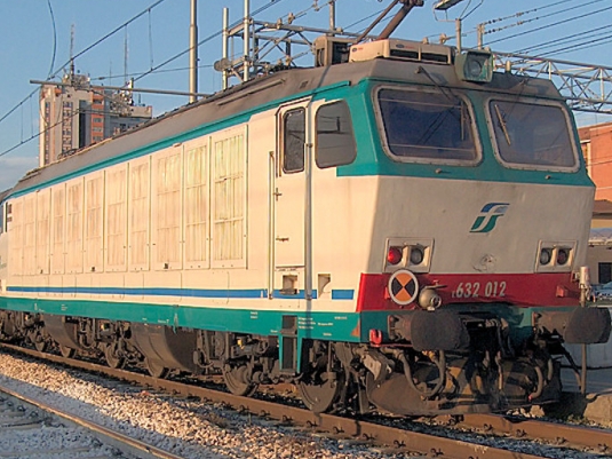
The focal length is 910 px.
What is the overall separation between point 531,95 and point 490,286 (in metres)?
2.30

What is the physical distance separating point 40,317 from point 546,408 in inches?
514

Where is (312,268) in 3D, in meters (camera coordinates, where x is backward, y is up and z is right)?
(-9.56, -0.41, 0.07)

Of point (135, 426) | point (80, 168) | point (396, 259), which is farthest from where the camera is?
point (80, 168)

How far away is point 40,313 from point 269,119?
36.5ft

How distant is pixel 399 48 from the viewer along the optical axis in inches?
382

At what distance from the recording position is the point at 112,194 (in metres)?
15.5

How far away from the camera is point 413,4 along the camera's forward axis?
12.1 metres

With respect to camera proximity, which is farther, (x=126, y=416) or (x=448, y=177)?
(x=126, y=416)

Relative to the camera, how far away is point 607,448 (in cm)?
890

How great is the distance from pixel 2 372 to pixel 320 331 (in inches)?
431

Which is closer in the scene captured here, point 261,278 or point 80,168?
point 261,278

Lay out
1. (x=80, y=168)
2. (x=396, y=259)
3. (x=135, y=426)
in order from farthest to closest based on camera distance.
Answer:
(x=80, y=168) → (x=135, y=426) → (x=396, y=259)

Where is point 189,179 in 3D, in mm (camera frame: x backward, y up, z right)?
(-12481, 690, -1595)

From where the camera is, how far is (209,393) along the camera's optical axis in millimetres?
12986

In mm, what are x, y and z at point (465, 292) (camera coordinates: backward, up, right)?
(-9367, -651, 1646)

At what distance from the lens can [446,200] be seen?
9.21m

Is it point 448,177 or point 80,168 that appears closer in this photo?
point 448,177

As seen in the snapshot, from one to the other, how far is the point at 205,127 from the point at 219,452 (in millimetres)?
4536

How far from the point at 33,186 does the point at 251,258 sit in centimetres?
1174

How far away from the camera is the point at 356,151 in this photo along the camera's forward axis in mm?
9048

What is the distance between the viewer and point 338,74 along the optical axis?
9.42 m

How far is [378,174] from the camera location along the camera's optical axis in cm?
876
